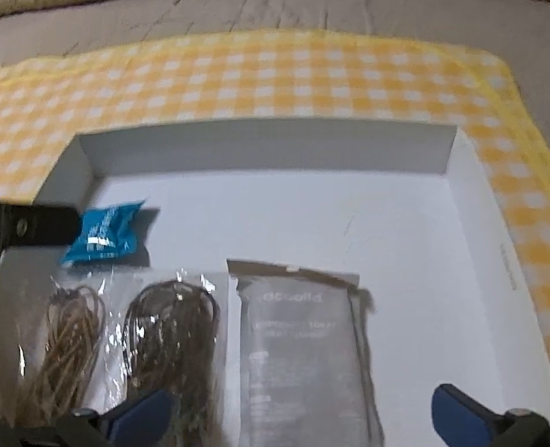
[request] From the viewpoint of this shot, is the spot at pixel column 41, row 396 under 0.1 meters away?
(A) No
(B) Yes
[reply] (A)
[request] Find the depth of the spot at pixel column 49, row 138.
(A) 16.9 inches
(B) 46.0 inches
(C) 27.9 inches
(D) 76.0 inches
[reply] (A)
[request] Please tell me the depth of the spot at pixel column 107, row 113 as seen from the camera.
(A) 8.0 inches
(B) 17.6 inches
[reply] (B)
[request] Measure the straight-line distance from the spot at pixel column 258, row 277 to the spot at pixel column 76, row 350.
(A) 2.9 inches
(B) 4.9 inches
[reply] (B)
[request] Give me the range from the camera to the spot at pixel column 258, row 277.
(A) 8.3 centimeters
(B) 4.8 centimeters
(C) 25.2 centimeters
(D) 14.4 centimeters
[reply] (C)
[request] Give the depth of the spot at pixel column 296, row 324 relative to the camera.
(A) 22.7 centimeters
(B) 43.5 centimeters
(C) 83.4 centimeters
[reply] (A)
